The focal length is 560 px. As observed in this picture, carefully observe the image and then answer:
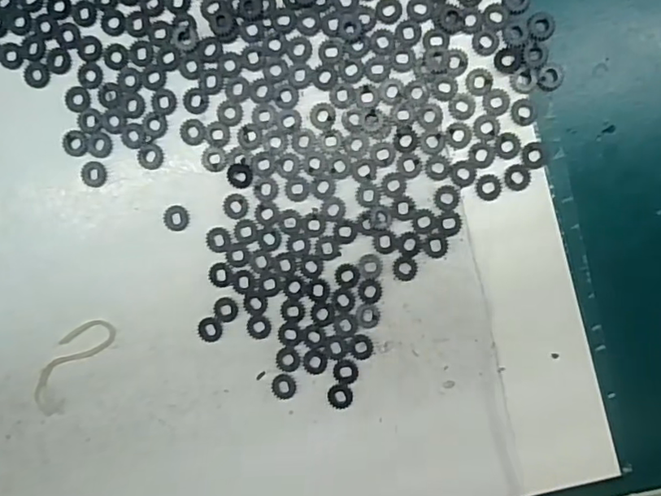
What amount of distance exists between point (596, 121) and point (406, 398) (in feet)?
0.448

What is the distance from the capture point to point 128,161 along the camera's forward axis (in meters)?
0.236

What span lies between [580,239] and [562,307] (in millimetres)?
29

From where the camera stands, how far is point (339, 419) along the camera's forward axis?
9.26 inches

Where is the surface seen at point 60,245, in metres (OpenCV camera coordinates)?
(-0.114, -0.001, 0.240)

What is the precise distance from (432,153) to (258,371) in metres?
0.116

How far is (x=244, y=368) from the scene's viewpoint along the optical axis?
0.239 meters

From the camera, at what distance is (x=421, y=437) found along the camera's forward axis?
23.8 cm

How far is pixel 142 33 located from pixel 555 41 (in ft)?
0.546

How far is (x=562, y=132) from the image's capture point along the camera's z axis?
22.4 cm

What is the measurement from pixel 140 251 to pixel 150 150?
0.043m

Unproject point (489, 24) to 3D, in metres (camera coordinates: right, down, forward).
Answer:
(0.063, -0.088, 0.221)

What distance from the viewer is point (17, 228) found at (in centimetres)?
24.0

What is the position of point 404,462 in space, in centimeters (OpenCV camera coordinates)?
(3.2, 9.2, 23.9)

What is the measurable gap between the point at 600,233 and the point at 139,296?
19.4 cm

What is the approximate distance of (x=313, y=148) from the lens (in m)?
0.230

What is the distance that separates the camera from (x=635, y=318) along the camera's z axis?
22.9 centimetres

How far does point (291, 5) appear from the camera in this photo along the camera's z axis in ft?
0.741
